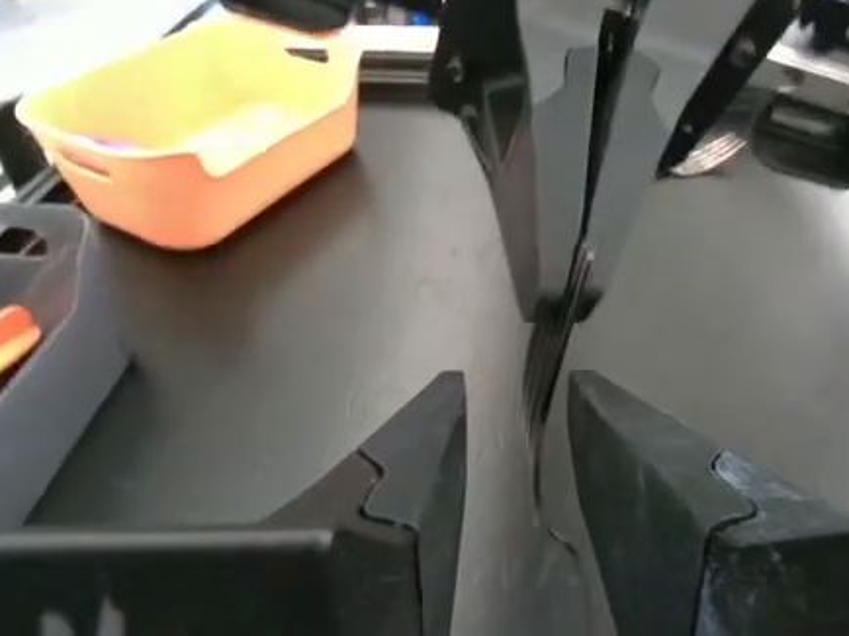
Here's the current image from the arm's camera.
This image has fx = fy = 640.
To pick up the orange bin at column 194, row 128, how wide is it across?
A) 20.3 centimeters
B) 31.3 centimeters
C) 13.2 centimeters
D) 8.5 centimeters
A) 20.3 centimeters
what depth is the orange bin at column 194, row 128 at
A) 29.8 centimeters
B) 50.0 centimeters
B) 50.0 centimeters
